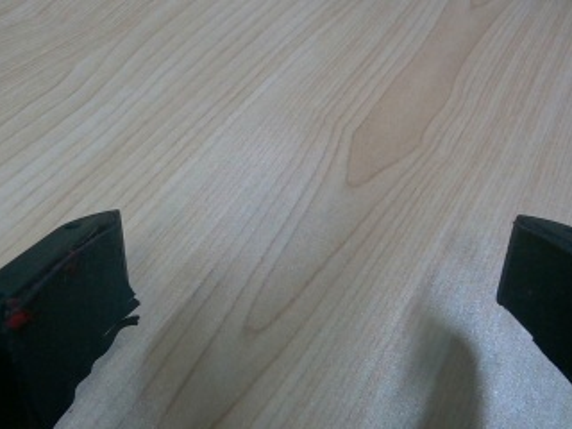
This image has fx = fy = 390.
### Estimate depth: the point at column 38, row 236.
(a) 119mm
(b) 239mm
a

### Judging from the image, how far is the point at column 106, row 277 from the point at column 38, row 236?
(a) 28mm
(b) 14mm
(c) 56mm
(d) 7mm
c

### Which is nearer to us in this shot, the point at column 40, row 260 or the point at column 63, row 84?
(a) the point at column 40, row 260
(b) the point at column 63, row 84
a

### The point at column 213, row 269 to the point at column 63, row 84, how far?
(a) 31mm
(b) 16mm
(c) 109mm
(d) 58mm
c

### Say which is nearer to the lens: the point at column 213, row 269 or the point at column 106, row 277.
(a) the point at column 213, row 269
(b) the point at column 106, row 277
b

